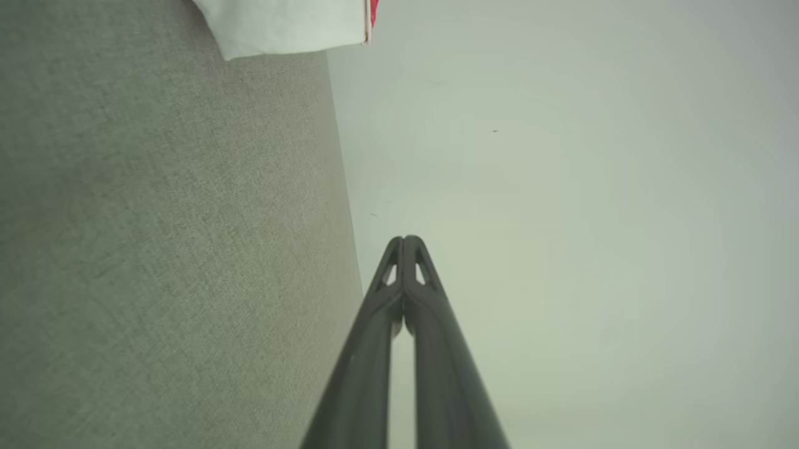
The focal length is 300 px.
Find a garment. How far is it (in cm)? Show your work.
Pixel: (283, 28)
Opposite edges: (210, 30), (371, 30)
Apparent size = 371 - 210 = 161 px
True size ~ 8.1 cm
Depth = focal length * true size / apparent size = 300 * 8.1 / 161 = 15.1 cm
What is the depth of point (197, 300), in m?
0.158
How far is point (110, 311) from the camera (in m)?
0.116
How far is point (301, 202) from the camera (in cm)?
27.6
